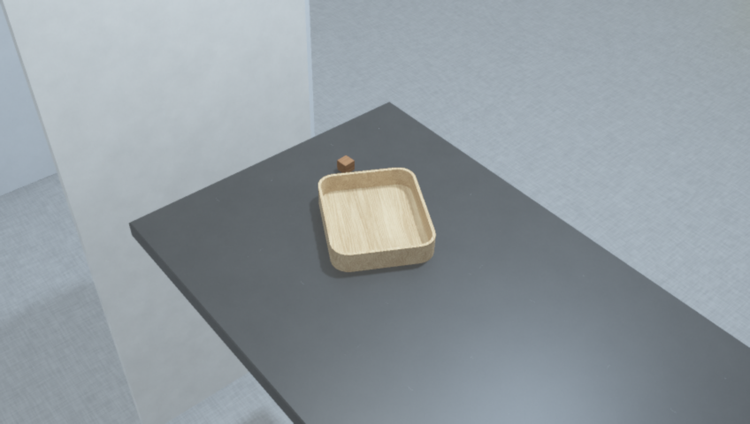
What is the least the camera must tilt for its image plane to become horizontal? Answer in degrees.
48
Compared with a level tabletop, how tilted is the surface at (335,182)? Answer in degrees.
90
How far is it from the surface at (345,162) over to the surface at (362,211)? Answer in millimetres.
103
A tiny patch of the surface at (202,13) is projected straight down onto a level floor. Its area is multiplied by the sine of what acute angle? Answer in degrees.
0
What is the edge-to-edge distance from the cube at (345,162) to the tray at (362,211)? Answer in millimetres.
35
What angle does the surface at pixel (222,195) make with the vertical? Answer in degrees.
90
